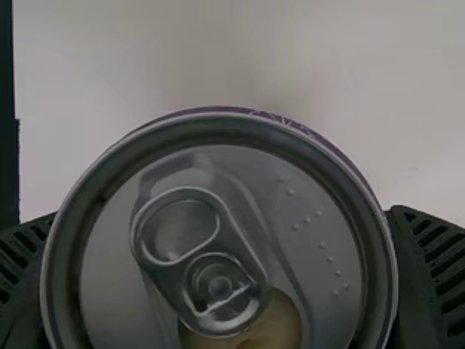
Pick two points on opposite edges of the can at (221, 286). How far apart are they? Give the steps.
True size ~ 5.4 cm
Edges: (42, 286), (395, 286)
Size in pixels = 395 - 42 = 353 px
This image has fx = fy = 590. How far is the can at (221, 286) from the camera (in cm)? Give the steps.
Depth = focal length * true size / size in pixels = 590 * 5.4 / 353 = 9.0 cm
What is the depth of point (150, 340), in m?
0.089
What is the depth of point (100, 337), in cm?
8.9
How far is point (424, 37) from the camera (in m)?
0.244
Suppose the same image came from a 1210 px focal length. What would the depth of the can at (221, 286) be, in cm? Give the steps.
Depth = focal length * true size / size in pixels = 1210 * 5.4 / 353 = 18.5 cm
